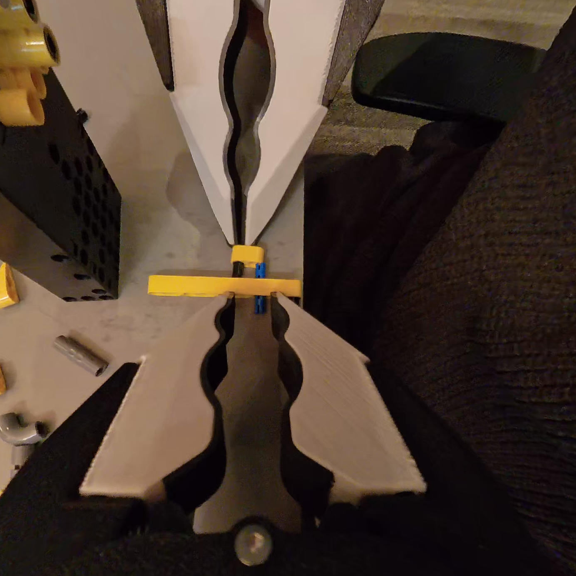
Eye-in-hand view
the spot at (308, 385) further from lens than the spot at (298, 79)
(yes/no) no
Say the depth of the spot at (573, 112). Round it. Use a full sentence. In this image, the depth of the spot at (573, 112) is roughly 15cm.
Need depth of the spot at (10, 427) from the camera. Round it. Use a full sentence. The distance between the lens and the spot at (10, 427) is 12cm.
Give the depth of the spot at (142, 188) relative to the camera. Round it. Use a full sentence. The spot at (142, 188) lies at roughly 17cm from the camera.
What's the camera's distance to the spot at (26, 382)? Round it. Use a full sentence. The camera sees the spot at (26, 382) at a depth of 13cm.
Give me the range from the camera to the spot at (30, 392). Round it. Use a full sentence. The spot at (30, 392) sits 13cm from the camera.
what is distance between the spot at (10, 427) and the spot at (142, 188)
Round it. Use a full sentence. As the crow flies, the spot at (10, 427) to the spot at (142, 188) is 13cm.
